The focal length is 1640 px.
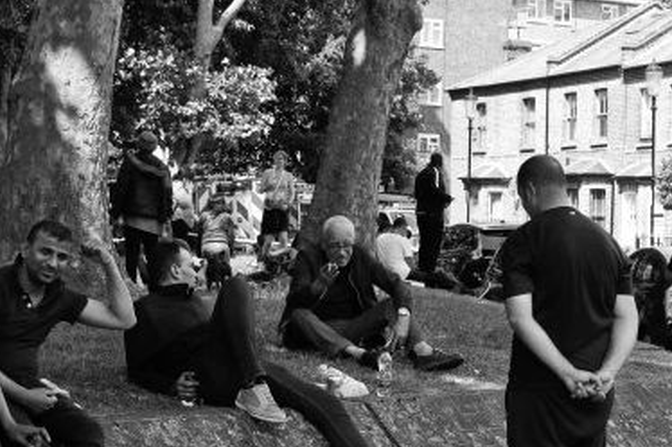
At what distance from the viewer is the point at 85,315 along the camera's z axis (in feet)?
25.8

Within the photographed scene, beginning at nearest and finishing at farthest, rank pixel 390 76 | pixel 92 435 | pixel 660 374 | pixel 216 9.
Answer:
1. pixel 92 435
2. pixel 660 374
3. pixel 390 76
4. pixel 216 9

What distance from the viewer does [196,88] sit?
96.7 feet

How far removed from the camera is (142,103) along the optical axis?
29.8 meters

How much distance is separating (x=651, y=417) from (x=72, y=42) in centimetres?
471

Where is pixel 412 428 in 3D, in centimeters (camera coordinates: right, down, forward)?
(41, 111, 885)

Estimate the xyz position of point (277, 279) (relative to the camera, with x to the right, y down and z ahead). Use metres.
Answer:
(-0.61, 0.58, 17.11)

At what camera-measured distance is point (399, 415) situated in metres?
8.89

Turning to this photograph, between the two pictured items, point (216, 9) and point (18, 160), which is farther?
point (216, 9)

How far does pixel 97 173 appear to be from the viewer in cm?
1154

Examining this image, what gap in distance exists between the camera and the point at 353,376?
10.1 m

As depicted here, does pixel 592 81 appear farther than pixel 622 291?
Yes

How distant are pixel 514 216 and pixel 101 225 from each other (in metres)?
47.3

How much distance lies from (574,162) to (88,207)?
45.1 m

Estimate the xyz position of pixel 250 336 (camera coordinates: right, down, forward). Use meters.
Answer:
(-0.43, 0.57, 8.28)

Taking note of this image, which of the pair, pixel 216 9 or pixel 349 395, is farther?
pixel 216 9

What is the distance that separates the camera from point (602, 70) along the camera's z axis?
5433cm

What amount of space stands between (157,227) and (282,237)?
596 centimetres

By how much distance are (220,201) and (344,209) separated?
7.57 meters

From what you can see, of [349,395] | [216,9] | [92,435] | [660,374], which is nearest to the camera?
[92,435]

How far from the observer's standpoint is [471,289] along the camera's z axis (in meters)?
24.5

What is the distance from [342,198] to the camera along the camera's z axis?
15.6 metres

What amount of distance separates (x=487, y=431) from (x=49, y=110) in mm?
4055
